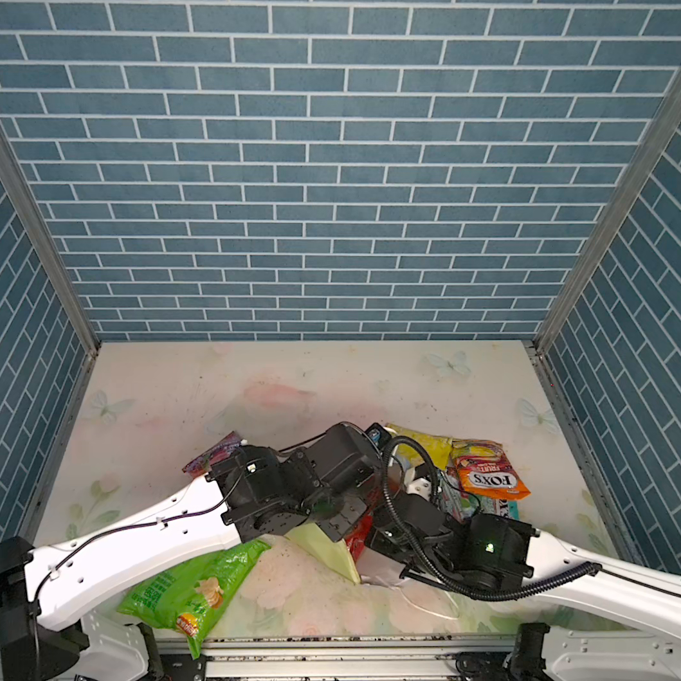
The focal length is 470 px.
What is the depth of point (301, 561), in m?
0.879
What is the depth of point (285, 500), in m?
0.442
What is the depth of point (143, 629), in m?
0.666
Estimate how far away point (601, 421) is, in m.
1.049
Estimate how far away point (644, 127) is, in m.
0.865
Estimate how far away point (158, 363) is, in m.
1.204
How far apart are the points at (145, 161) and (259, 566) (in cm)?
79.3
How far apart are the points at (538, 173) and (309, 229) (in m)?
0.466
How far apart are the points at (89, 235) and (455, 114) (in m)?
0.773
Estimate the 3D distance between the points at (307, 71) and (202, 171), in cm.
26.4
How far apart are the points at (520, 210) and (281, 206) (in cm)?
50.0
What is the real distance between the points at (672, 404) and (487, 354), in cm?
43.1
